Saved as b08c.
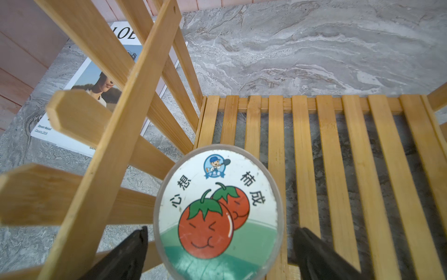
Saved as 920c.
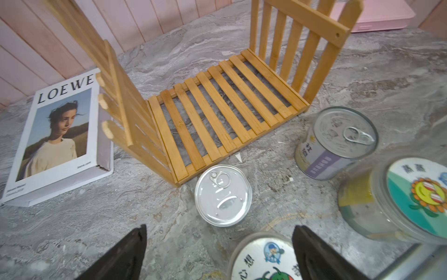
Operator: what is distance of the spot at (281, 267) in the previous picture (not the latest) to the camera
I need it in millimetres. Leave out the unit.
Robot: 147
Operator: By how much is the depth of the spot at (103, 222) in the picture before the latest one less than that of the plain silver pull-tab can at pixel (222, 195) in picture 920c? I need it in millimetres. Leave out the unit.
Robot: 123
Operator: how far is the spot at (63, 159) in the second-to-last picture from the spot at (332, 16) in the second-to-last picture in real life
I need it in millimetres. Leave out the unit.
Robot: 522
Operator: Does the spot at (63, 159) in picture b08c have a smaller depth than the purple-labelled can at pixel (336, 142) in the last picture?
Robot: nope
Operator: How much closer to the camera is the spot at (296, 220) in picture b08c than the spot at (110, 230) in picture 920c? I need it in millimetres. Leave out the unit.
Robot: 93
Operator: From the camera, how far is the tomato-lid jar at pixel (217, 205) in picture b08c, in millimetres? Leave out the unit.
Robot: 94
